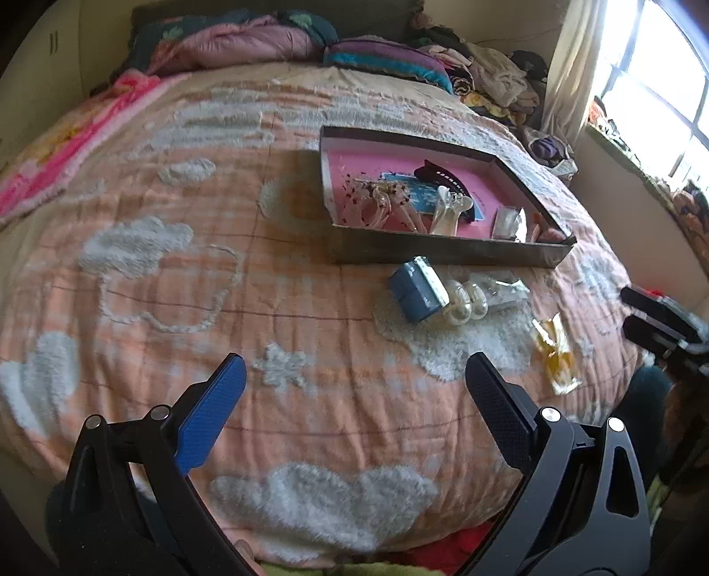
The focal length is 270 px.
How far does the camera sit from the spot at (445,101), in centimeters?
Roughly 80.3 cm.
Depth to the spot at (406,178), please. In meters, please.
It's about 0.339 m away.
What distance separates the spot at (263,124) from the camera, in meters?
Approximately 0.387 m.
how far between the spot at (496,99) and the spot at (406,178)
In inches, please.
Roughly 64.6 in in a straight line.
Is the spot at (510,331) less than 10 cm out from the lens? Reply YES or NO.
NO
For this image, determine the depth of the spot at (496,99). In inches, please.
Estimated at 50.5 in.
